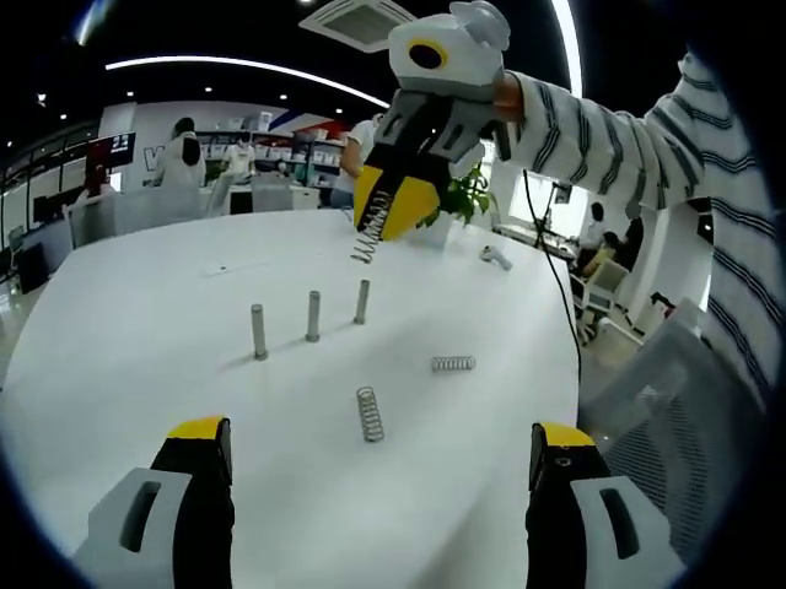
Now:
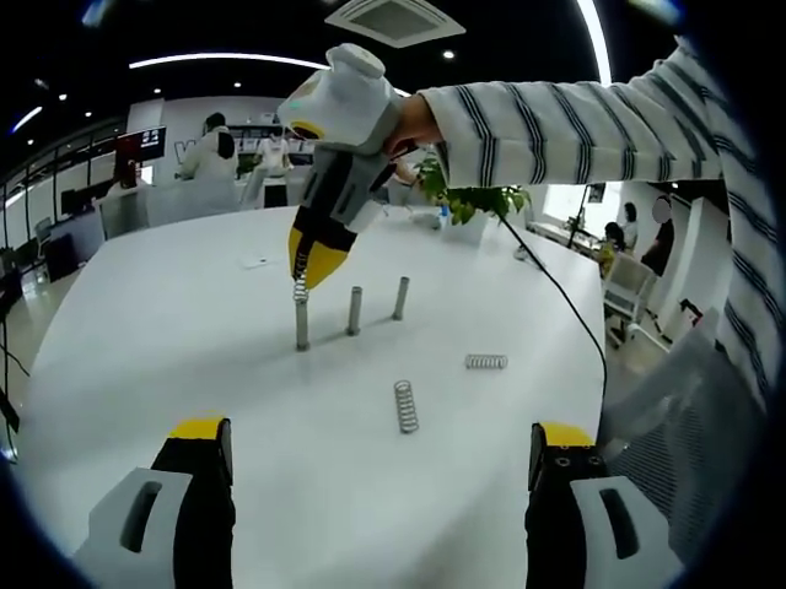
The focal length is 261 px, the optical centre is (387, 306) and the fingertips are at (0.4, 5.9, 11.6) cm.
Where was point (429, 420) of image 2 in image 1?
[395, 428]
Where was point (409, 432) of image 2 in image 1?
[374, 441]
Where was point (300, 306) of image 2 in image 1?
[255, 314]
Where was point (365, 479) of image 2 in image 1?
[331, 491]
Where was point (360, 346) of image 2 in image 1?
[321, 352]
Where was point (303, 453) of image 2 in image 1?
[266, 465]
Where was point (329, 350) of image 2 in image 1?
[289, 357]
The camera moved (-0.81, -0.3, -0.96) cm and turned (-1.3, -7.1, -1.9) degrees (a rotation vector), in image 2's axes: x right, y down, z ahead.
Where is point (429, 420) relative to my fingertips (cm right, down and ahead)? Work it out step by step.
Same point in image 1: (395, 428)
Lens distortion: small
With the camera's turn undone = (395, 428) rotated by (1.3, 7.1, 1.9) degrees = (423, 423)
Parallax in x = 423 − 429 = -6 px, too small to triangulate
Depth by eye ≈ 21.3 cm
Right of the camera ≈ 3.7 cm
Down from the camera ≈ 10.2 cm
From the fingertips = (right, down, depth) − fingertips = (3.7, 10.2, 21.3) − (0.4, 5.9, 11.6) = (3.3, 4.3, 9.7) cm
Between the fingers? no
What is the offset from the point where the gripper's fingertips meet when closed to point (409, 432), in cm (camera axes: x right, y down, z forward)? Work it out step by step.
Same point in image 1: (374, 441)
Lens distortion: small
With the camera's turn undone = (374, 441) rotated by (1.3, 7.1, 1.9) degrees = (402, 434)
Parallax in x = 402 − 409 = -7 px, too small to triangulate
Depth by eye ≈ 20.0 cm
Right of the camera ≈ 1.9 cm
Down from the camera ≈ 10.6 cm
From the fingertips = (right, down, depth) − fingertips = (1.9, 10.6, 20.0) − (0.4, 5.9, 11.6) = (1.5, 4.7, 8.4) cm
Between the fingers? no
